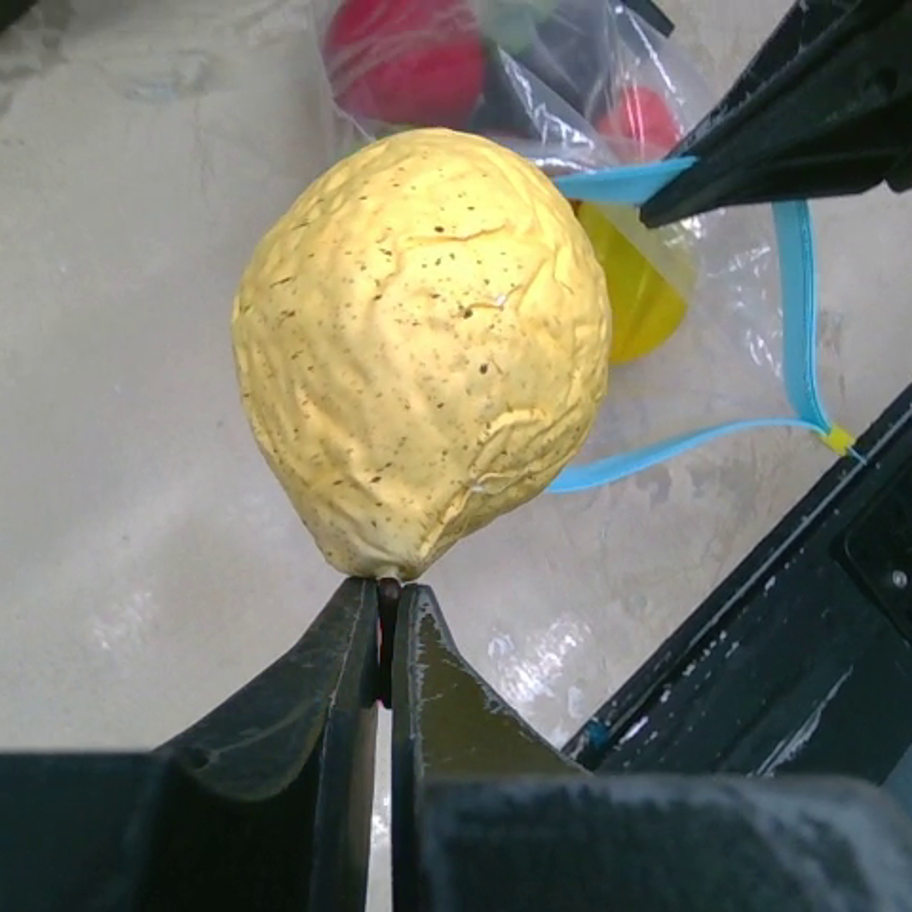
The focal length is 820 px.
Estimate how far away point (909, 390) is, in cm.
50.5
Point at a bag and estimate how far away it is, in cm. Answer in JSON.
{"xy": [542, 75], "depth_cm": 36.5}
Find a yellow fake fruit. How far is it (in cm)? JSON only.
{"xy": [418, 308], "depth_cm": 13.2}
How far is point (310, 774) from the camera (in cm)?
6.5
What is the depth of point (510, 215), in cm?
14.2
